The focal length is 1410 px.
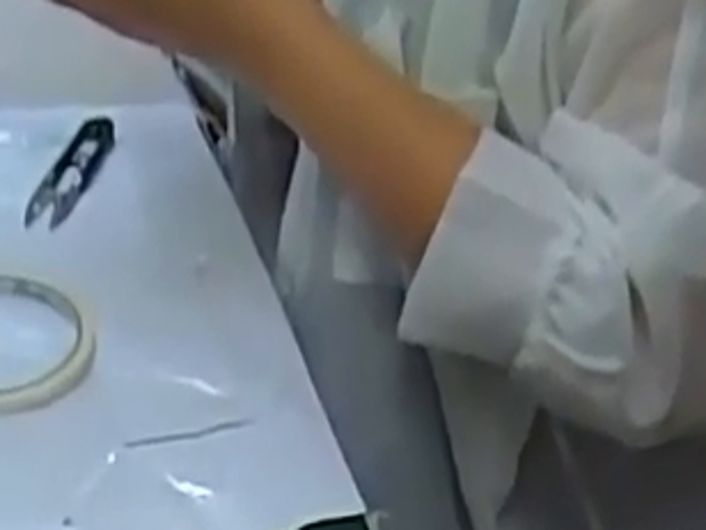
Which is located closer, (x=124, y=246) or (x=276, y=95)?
(x=276, y=95)

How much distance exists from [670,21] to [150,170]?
11.91 inches

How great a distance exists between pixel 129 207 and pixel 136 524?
0.225 m

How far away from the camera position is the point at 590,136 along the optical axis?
528 millimetres

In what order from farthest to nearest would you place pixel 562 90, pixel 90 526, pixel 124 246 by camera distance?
pixel 124 246 > pixel 562 90 > pixel 90 526

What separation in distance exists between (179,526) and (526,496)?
0.648 feet

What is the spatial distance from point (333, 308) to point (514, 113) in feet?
0.397

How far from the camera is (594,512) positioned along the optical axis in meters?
0.645

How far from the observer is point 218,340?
23.42 inches

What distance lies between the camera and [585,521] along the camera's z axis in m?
0.646

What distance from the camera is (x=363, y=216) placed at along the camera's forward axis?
613mm

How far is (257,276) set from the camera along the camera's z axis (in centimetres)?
63.7

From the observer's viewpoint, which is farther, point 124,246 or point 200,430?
point 124,246

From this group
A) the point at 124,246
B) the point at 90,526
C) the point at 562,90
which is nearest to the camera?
the point at 90,526

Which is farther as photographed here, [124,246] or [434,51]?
[124,246]

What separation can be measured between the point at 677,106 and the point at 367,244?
156 mm

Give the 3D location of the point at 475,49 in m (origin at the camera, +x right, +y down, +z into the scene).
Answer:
(0.047, -0.083, 0.556)

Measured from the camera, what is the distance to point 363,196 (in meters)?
0.609

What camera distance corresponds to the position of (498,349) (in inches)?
21.85

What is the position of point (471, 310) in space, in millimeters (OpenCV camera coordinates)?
(44, 17, 540)

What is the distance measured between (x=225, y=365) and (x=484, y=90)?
0.152 m

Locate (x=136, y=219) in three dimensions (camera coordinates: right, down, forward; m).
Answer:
(-0.104, -0.022, 0.679)

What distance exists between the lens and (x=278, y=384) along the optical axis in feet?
1.905
